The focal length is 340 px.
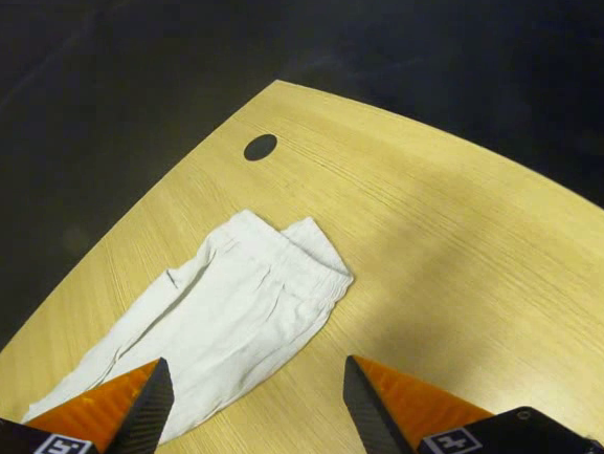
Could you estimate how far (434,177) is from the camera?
32.7 cm

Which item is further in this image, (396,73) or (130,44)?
(396,73)

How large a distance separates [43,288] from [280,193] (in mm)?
509

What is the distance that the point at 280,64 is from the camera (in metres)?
0.562

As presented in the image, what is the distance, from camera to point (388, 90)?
63.0 cm

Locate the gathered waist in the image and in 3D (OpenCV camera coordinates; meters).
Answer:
(299, 251), at (-0.002, 0.026, 0.322)

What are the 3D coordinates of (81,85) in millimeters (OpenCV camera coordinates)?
(-300, -228, 354)

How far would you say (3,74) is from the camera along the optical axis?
258 millimetres

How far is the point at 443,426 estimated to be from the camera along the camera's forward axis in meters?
0.082

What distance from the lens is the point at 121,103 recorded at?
0.421 metres

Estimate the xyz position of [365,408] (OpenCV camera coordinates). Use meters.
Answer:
(0.027, 0.078, 0.110)

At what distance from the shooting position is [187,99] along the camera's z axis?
498 mm

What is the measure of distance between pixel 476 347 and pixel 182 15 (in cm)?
57.2

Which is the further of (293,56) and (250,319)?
(293,56)

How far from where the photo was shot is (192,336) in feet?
1.065

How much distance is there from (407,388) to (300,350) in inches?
6.87

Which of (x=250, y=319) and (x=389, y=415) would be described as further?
(x=250, y=319)

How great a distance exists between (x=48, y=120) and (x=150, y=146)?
185 mm
